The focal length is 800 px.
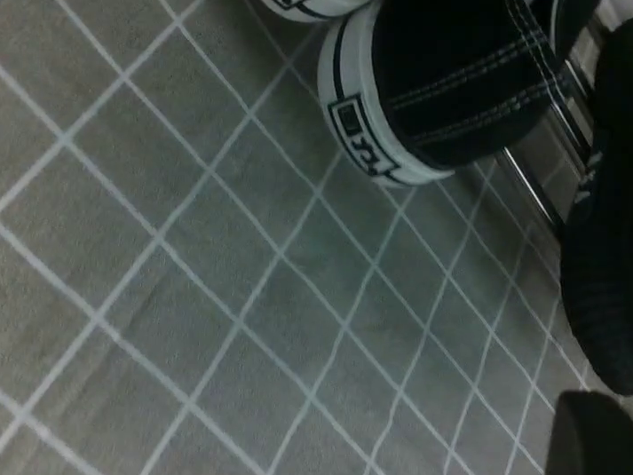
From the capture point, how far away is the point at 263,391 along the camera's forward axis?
0.329 metres

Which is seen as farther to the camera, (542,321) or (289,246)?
(542,321)

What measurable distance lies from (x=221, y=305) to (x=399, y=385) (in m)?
0.114

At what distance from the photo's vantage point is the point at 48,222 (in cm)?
27.6

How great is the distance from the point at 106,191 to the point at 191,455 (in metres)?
0.102

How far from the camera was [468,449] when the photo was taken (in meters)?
0.419

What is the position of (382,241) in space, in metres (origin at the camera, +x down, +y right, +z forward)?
(0.002, 0.033, 0.407)

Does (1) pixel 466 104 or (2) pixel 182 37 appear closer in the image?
(1) pixel 466 104

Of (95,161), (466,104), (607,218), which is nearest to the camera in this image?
(466,104)

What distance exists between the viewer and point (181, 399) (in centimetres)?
30.0

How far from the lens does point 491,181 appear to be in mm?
495

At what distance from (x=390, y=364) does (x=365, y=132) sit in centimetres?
15.2

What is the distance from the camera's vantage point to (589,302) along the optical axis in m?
0.367

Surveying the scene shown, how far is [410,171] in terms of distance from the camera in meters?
0.285

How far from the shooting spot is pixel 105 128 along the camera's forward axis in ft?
0.985

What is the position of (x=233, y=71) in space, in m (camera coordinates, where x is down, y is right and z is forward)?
(-0.073, -0.036, 0.355)

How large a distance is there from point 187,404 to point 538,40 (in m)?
0.179

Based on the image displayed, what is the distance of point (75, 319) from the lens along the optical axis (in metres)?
0.276

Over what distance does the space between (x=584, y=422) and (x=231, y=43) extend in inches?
11.27

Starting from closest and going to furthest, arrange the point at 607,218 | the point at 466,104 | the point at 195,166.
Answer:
the point at 466,104
the point at 195,166
the point at 607,218

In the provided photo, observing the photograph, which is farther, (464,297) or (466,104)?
(464,297)

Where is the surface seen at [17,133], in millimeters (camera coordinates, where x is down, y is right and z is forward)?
(-35, -100, 275)

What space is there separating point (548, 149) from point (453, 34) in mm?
319
